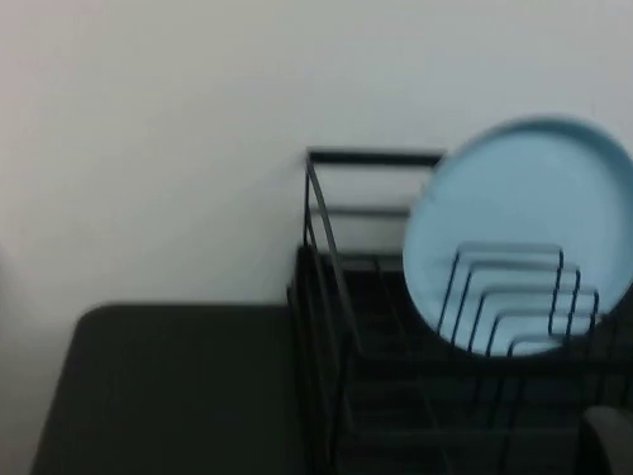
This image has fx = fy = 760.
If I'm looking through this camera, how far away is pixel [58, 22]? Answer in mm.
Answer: 639 millimetres
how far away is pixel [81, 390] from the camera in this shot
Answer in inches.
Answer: 24.7 inches
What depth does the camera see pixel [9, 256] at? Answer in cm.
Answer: 73.5 centimetres
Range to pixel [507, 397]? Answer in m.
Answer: 0.621 metres
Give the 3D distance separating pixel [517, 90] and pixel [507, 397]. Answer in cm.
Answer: 27.3 centimetres
